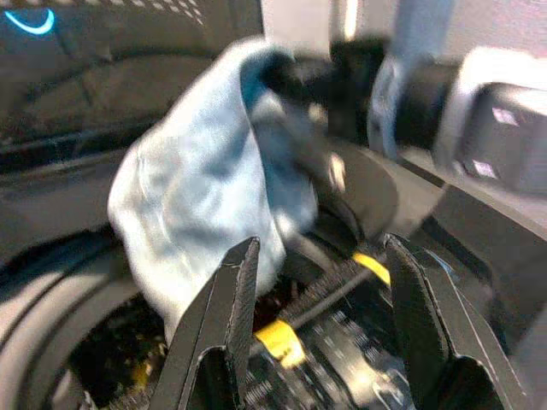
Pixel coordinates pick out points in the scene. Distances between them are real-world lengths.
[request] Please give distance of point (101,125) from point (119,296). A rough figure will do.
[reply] Approx. 19 centimeters
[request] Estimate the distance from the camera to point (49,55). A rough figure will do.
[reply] Approx. 33 centimeters
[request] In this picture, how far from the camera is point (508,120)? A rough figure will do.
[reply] Approx. 14 centimeters
